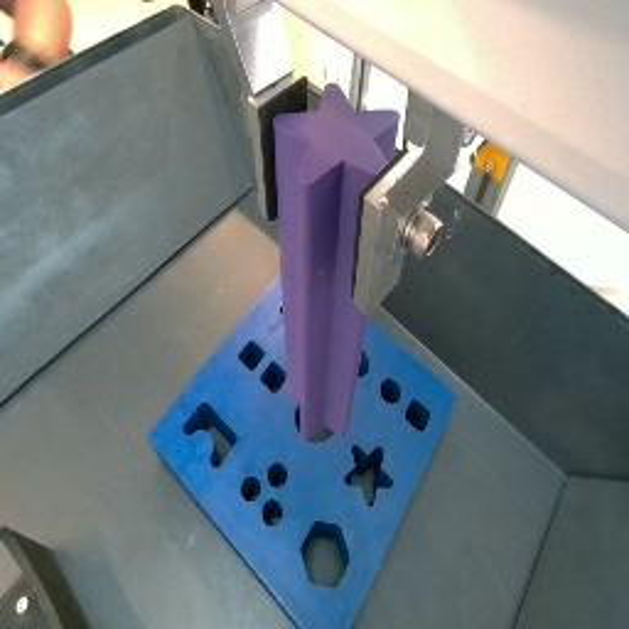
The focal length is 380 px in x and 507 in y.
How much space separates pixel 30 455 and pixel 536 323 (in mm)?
549

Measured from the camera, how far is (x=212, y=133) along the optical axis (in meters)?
0.57

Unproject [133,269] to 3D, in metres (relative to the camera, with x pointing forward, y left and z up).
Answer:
(0.513, 0.233, 0.046)

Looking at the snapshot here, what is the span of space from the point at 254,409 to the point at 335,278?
0.26 metres

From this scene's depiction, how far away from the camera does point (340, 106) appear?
13.4cm

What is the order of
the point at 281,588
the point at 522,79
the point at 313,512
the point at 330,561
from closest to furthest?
1. the point at 522,79
2. the point at 281,588
3. the point at 313,512
4. the point at 330,561

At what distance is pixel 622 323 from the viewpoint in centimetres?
33.6

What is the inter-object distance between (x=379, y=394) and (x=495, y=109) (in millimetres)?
352

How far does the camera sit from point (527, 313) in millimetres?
390

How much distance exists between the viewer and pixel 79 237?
0.48 meters

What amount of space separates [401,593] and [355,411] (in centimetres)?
13.7

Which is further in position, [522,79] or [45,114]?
[45,114]

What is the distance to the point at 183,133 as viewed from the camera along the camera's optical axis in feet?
1.81

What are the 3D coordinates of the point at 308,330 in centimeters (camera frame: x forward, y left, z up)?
(16.5, 0.0, -0.5)

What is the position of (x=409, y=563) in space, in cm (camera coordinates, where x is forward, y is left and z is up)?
(38.0, -10.2, -18.7)

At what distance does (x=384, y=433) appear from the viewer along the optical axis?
0.39 m

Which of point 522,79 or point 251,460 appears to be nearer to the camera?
point 522,79

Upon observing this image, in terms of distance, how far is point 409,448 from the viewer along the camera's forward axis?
1.248 ft

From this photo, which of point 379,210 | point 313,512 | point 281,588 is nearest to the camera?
point 379,210

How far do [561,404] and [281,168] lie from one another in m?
0.40

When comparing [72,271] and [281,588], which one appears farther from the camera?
[72,271]

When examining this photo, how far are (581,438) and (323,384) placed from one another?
1.140 feet

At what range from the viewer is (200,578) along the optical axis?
37.0 cm
